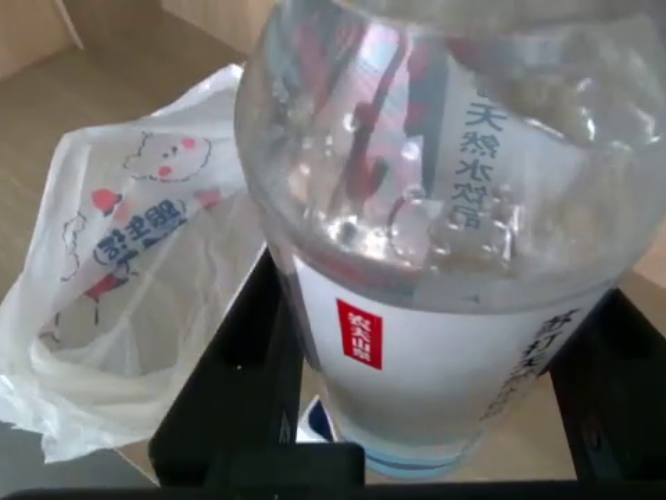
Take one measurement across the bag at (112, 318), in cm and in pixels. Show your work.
Real size ~ 32.9 cm
Edges: (57, 460), (205, 81)
Size in pixels = sqrt((205 - 57)**2 + (460 - 81)**2) = 407 px
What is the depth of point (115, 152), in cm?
43.9
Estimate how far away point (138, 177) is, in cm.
47.6
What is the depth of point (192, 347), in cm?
42.4
